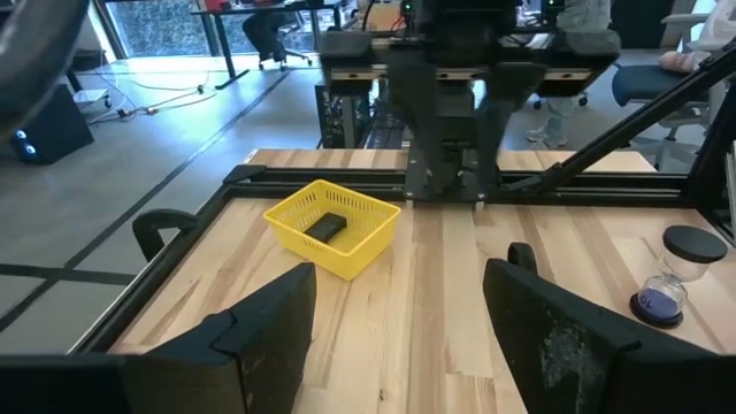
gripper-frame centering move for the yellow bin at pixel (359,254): 25 mm left and 144 mm down
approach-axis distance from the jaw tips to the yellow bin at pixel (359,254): 300 mm
